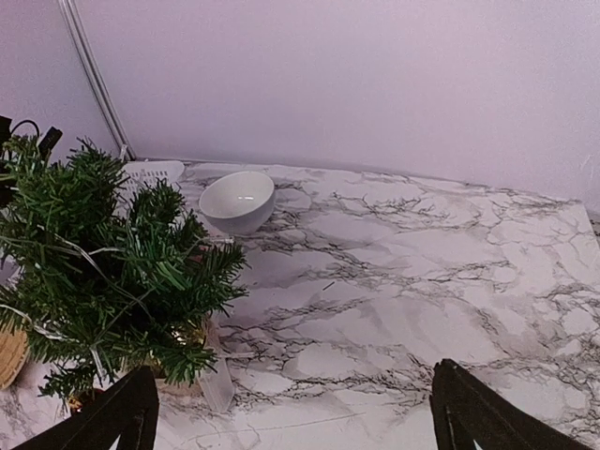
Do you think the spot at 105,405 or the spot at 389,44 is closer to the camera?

the spot at 105,405

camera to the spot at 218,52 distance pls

approx. 544 millimeters

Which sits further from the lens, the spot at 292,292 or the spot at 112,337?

the spot at 292,292

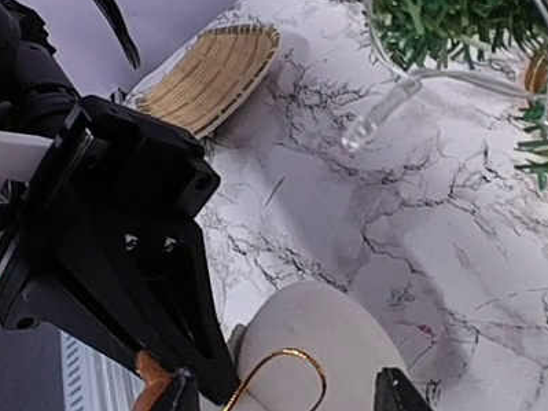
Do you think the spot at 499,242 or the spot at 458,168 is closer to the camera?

the spot at 499,242

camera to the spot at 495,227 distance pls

approx. 252 millimeters

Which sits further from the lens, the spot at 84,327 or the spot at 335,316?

the spot at 335,316

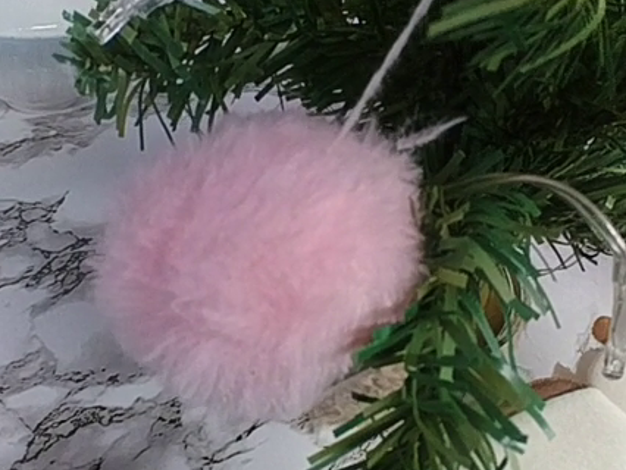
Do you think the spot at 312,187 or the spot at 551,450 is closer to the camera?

the spot at 312,187

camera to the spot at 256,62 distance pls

approx. 95 millimeters

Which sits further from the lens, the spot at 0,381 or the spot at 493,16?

the spot at 0,381

